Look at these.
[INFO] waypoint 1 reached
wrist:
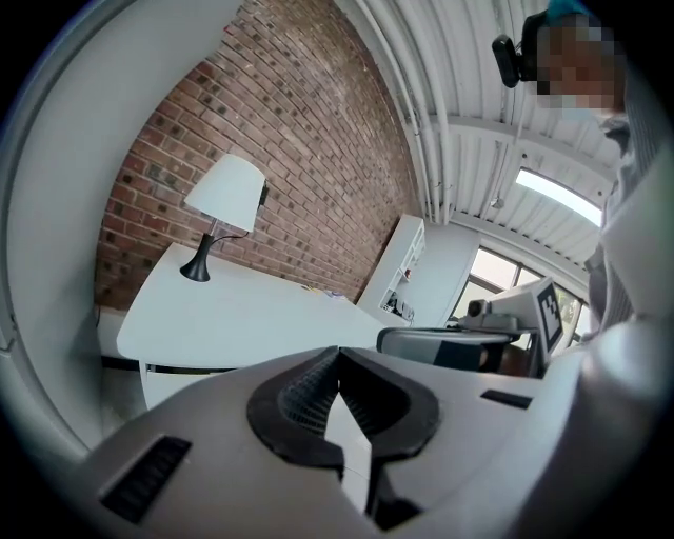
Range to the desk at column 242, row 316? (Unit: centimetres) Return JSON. {"estimate_cm": 38.3}
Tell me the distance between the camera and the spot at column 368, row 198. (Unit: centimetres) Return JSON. {"estimate_cm": 136.1}
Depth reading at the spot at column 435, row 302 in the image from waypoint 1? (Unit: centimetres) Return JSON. {"estimate_cm": 251.7}
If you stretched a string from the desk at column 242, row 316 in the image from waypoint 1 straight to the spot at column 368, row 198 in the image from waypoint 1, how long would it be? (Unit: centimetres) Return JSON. {"estimate_cm": 133.9}
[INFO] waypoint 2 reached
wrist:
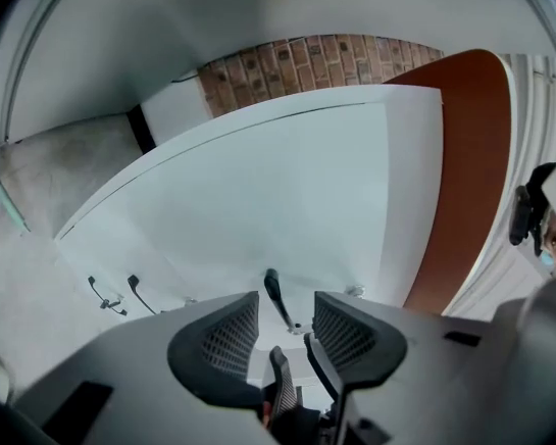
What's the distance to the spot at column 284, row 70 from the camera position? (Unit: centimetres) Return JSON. {"estimate_cm": 42.0}
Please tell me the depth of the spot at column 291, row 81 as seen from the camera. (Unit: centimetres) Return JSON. {"estimate_cm": 44.3}
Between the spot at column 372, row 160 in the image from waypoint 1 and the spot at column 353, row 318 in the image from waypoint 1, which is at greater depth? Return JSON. {"estimate": "spot at column 372, row 160 in the image from waypoint 1"}
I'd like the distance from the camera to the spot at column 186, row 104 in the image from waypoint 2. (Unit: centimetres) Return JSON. {"estimate_cm": 47.1}
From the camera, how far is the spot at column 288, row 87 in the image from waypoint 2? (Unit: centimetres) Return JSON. {"estimate_cm": 45.7}
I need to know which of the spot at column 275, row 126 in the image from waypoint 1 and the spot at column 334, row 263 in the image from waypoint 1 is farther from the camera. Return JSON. {"estimate": "spot at column 334, row 263 in the image from waypoint 1"}
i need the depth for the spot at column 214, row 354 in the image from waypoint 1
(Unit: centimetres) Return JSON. {"estimate_cm": 22.0}
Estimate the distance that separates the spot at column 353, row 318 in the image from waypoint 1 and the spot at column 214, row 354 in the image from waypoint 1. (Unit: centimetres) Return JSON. {"estimate_cm": 78.0}
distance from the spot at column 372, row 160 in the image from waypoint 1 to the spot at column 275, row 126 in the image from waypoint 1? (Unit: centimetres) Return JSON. {"estimate_cm": 87.5}
